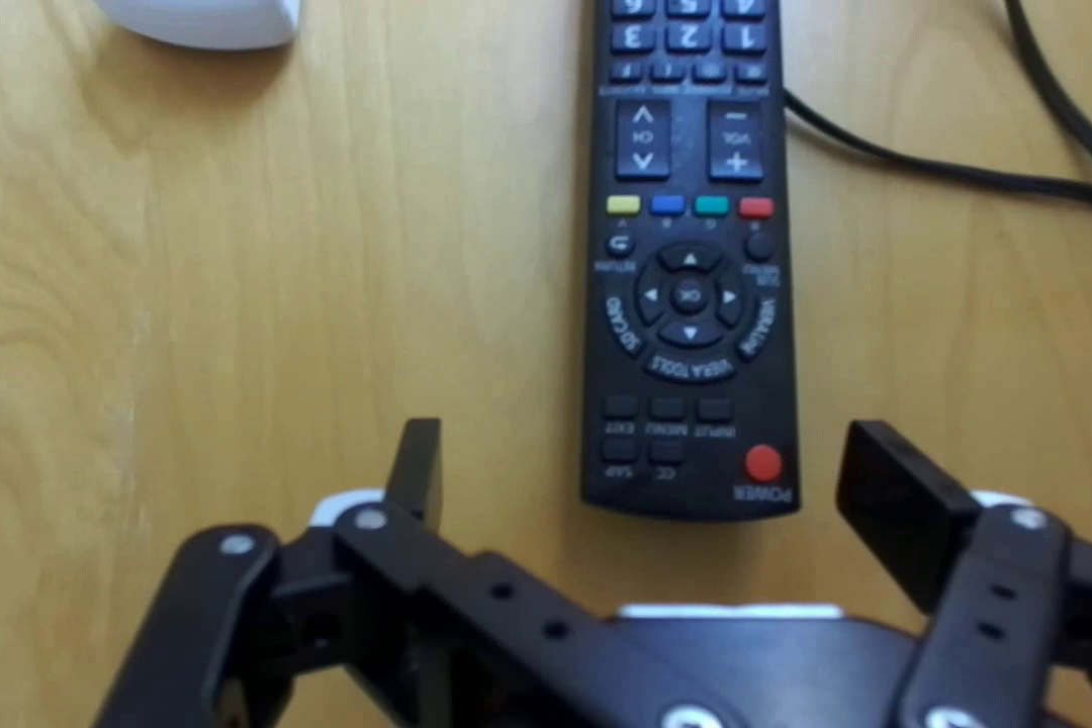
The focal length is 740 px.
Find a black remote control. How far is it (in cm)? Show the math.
Pixel: (692, 397)
Endpoints: (587, 260), (790, 260)
Span in the image = 790 - 587 = 203 px
Physical span ≈ 4.7 cm
Distance from the camera = focal length × physical span / span in the image = 740 × 4.7 / 203 = 17.1 cm
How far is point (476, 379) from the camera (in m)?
0.197
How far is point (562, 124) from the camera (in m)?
0.215
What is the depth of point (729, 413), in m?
0.164
